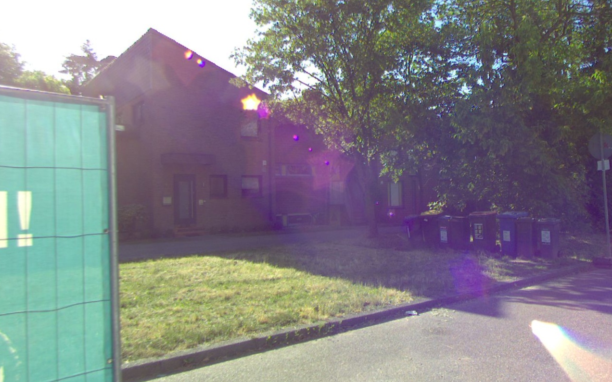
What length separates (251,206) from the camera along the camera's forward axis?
936 inches

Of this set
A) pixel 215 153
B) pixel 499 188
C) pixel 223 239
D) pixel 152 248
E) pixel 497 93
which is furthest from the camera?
pixel 215 153

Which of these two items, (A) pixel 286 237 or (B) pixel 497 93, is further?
(A) pixel 286 237

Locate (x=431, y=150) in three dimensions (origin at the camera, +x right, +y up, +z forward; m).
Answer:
(3.28, 1.02, 12.14)

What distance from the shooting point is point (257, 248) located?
1475cm

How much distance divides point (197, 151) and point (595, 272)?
56.9 ft

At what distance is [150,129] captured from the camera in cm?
2126

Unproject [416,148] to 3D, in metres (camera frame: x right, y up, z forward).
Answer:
(2.75, 1.02, 11.64)

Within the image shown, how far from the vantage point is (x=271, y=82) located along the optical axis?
47.6 ft

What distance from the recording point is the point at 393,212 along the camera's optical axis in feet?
96.1

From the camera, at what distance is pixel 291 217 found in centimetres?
3043

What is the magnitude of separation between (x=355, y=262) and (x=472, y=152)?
363 centimetres

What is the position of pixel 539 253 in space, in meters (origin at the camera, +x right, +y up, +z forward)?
(5.48, -1.42, 10.74)

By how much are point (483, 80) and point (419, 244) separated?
5422mm

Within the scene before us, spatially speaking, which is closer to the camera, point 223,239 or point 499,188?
point 499,188

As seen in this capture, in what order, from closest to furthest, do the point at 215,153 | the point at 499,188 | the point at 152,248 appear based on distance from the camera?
1. the point at 499,188
2. the point at 152,248
3. the point at 215,153

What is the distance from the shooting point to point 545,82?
1030 centimetres

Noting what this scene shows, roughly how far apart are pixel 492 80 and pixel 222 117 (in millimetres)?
15847

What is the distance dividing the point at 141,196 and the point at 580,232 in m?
17.9

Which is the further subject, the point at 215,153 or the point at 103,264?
the point at 215,153

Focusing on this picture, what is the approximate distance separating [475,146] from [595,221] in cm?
807

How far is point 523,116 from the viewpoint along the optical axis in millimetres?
10373

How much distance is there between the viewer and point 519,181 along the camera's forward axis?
503 inches
